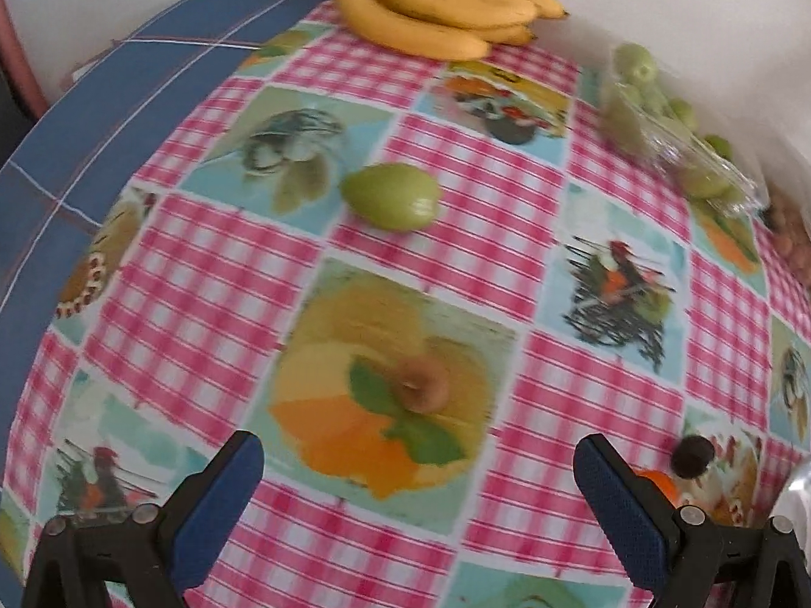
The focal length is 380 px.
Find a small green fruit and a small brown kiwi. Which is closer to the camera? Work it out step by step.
Small green fruit: pixel (681, 108), depth ≈ 25.6 cm
Small brown kiwi: pixel (420, 383), depth ≈ 16.2 cm
Comparison: 16.2 < 25.6
Answer: small brown kiwi
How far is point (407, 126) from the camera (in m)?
0.236
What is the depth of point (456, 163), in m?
0.231
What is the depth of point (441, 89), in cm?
25.6
